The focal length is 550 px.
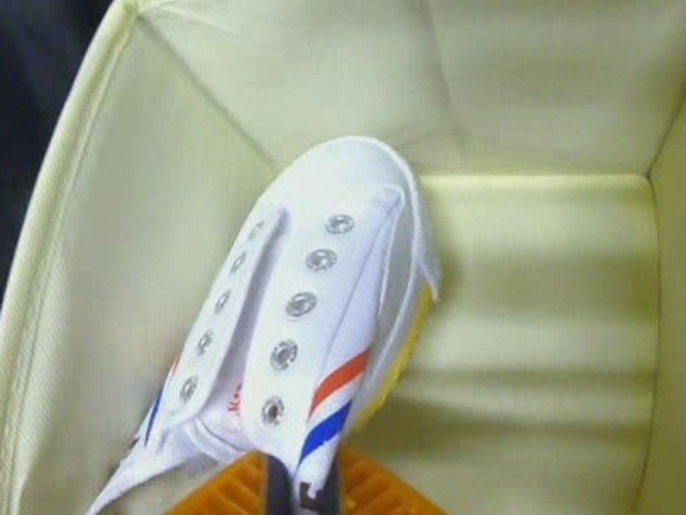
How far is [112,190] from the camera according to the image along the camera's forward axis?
167 mm

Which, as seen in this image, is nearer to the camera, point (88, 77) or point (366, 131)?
point (88, 77)

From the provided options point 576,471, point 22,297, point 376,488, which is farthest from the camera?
point 576,471

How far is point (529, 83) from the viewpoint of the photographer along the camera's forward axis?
0.179 m

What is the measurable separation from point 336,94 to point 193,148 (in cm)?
5.9

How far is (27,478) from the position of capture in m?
0.138

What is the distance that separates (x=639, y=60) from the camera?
0.504ft

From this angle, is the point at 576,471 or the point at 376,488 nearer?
the point at 376,488

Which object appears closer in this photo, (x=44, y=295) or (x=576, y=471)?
(x=44, y=295)

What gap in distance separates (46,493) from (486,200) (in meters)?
0.226

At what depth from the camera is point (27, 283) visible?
14.2 centimetres

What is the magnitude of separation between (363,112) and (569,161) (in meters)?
0.096

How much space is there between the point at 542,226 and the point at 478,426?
0.348ft

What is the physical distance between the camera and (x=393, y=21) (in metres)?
0.154

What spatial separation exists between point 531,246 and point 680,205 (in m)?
0.073

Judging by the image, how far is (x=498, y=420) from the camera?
0.750ft

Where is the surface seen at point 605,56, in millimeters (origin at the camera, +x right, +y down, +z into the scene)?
(87, -73, 156)

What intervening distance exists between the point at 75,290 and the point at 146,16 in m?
0.105

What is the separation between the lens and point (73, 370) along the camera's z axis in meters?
0.155

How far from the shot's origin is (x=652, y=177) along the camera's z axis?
0.734ft

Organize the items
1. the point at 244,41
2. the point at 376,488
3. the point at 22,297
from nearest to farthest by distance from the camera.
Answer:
the point at 376,488 < the point at 22,297 < the point at 244,41

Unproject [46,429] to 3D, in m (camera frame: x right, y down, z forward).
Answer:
(-0.089, 0.062, 0.146)

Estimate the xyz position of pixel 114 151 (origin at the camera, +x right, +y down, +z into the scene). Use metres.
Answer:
(-0.074, -0.039, 0.166)
